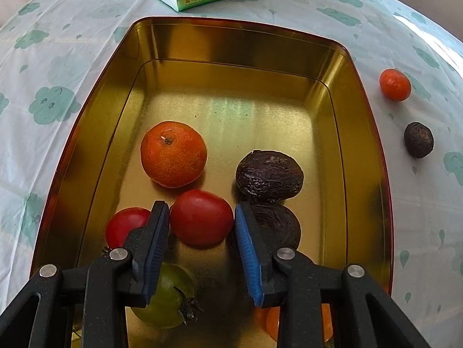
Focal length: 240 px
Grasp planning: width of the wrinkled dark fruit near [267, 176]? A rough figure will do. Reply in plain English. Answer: Measured across, the wrinkled dark fruit near [267, 176] comes to 41 millimeters.
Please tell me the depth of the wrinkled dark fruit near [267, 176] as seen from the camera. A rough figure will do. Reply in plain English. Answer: Seen from the camera, the wrinkled dark fruit near [267, 176] lies at a depth of 131 millimeters.
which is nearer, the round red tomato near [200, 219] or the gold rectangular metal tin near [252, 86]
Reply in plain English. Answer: In the depth comparison of the round red tomato near [200, 219] and the gold rectangular metal tin near [252, 86], the closer one is the round red tomato.
